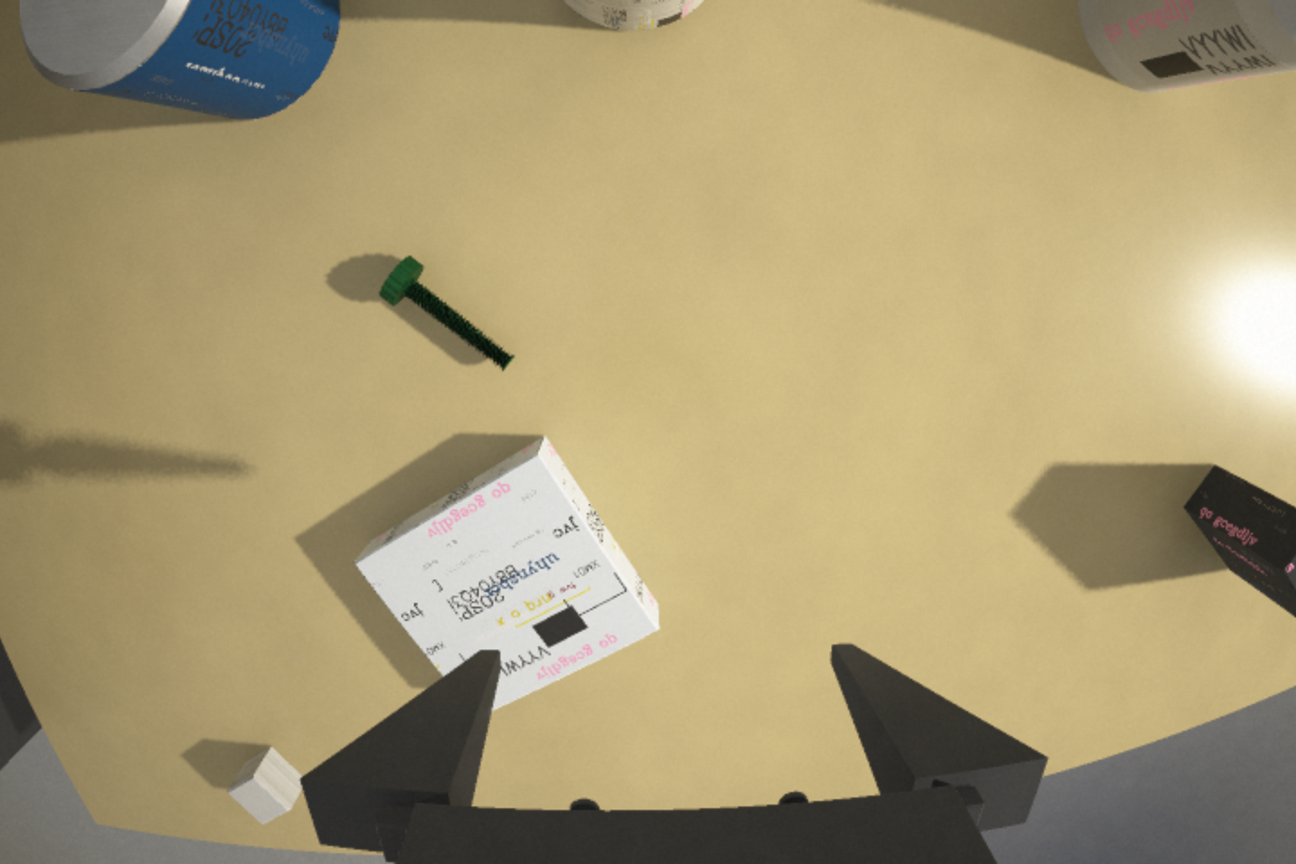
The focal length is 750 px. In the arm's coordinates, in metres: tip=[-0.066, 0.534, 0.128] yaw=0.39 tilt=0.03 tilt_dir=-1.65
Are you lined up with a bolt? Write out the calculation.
Bolt: at (438, 308)
Spot straight below the gripper: (654, 480)
Gap right in the image ≈ -0.081 m
Gap up in the image ≈ 0.070 m
Image right, in the arm's axes = (cos(yaw), sin(yaw)) = (cos(0.39), sin(0.39)) = (0.925, 0.380)
Image up, in the arm's axes = (-sin(yaw), cos(yaw)) = (-0.380, 0.925)
Move = gap right · image right + gap up · image up = -0.081 · (0.925, 0.380) + 0.070 · (-0.380, 0.925) = (-0.102, 0.034) m
New position = tip + move = (-0.066, 0.534) + (-0.102, 0.034) = (-0.168, 0.568) m
Distance to move = √((-0.102)² + 0.034²) = 0.108 m
Lined up (within 0.02 m)? 0.108 ≥ 0.02, so no
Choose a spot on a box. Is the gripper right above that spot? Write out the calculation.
Box: at (512, 576)
Spot straight below the gripper: (654, 480)
Gap right in the image ≈ -0.057 m
Gap up in the image ≈ -0.033 m
Image right, in the arm's axes = (cos(yaw), sin(yaw)) = (cos(0.39), sin(0.39)) = (0.925, 0.380)
Image up, in the arm's axes = (-sin(yaw), cos(yaw)) = (-0.380, 0.925)
Move = gap right · image right + gap up · image up = -0.057 · (0.925, 0.380) + (-0.033) · (-0.380, 0.925) = (-0.040, -0.052) m
New position = tip + move = (-0.066, 0.534) + (-0.040, -0.052) = (-0.106, 0.482) m
Distance to move = √((-0.040)² + (-0.052)²) = 0.066 m
Lined up (within 0.02 m)? 0.066 ≥ 0.02, so no
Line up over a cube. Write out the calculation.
Cube: at (267, 785)
Spot straight below the gripper: (654, 480)
Gap right in the image ≈ -0.194 m
Gap up in the image ≈ -0.160 m
Image right, in the arm's axes = (cos(yaw), sin(yaw)) = (cos(0.39), sin(0.39)) = (0.925, 0.380)
Image up, in the arm's axes = (-sin(yaw), cos(yaw)) = (-0.380, 0.925)
Move = gap right · image right + gap up · image up = -0.194 · (0.925, 0.380) + (-0.160) · (-0.380, 0.925) = (-0.119, -0.222) m
New position = tip + move = (-0.066, 0.534) + (-0.119, -0.222) = (-0.185, 0.312) m
Distance to move = √((-0.119)² + (-0.222)²) = 0.252 m
Lined up before the move (within 0.02 m)? 0.252 ≥ 0.02, so no
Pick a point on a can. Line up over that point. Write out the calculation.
Can: at (184, 51)
Spot straight below the gripper: (654, 480)
Gap right in the image ≈ -0.136 m
Gap up in the image ≈ 0.159 m
Image right, in the arm's axes = (cos(yaw), sin(yaw)) = (cos(0.39), sin(0.39)) = (0.925, 0.380)
Image up, in the arm's axes = (-sin(yaw), cos(yaw)) = (-0.380, 0.925)
Move = gap right · image right + gap up · image up = -0.136 · (0.925, 0.380) + 0.159 · (-0.380, 0.925) = (-0.186, 0.095) m
New position = tip + move = (-0.066, 0.534) + (-0.186, 0.095) = (-0.252, 0.629) m
Distance to move = √((-0.186)² + 0.095²) = 0.209 m
Lined up before the move (within 0.02 m)? 0.209 ≥ 0.02, so no
